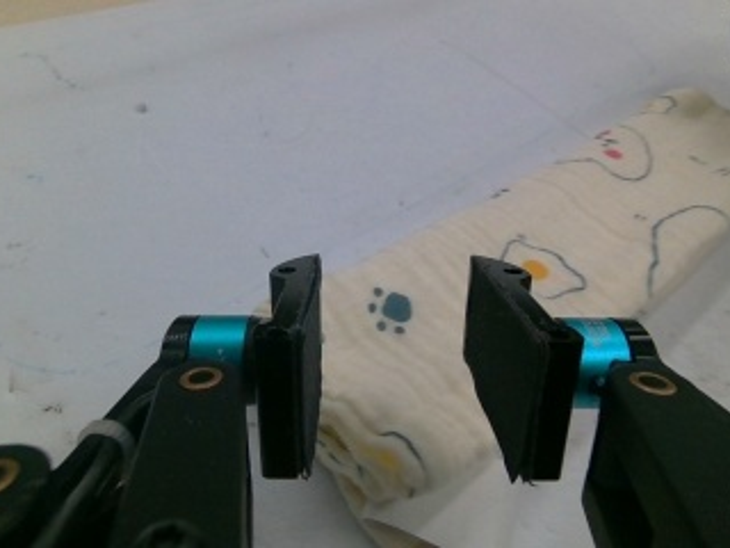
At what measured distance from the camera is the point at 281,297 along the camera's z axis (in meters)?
0.083

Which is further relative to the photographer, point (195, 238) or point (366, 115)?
point (366, 115)

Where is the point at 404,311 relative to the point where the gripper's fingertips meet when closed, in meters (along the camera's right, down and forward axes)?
(0.007, 0.004, 0.045)

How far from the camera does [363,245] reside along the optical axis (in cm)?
19.9

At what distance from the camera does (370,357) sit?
0.145 meters

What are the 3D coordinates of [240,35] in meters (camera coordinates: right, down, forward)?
(-0.071, -0.137, 0.281)

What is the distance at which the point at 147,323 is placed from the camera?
0.527 ft

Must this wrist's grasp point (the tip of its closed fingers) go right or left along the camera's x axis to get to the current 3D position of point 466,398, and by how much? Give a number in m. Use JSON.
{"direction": "right", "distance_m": 0.022}

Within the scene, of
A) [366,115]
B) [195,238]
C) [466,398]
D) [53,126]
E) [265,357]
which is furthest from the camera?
[366,115]

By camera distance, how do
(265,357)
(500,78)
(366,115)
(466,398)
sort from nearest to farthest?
(265,357) < (466,398) < (366,115) < (500,78)

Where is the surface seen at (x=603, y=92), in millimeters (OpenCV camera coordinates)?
(148, -113, 312)

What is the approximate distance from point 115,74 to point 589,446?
0.261 m

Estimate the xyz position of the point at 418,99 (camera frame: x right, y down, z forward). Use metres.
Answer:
(0.029, -0.095, 0.271)

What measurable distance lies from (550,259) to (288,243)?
0.098 meters

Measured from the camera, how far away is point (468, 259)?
176 mm

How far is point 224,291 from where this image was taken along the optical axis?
0.174 meters

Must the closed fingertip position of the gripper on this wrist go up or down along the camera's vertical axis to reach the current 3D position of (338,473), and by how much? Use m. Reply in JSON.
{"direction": "down", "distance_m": 0.045}

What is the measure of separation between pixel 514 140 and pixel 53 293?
0.731ft

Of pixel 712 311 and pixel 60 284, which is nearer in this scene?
pixel 60 284

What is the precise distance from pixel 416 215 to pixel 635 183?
101 mm

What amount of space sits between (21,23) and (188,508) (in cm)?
30.2

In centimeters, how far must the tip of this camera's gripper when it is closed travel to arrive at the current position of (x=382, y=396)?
3.0

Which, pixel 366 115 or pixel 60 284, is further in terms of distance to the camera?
pixel 366 115

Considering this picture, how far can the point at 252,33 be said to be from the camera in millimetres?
284

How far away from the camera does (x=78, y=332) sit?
155 millimetres

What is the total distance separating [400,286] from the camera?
0.164 metres

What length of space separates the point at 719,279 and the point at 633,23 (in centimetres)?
26.1
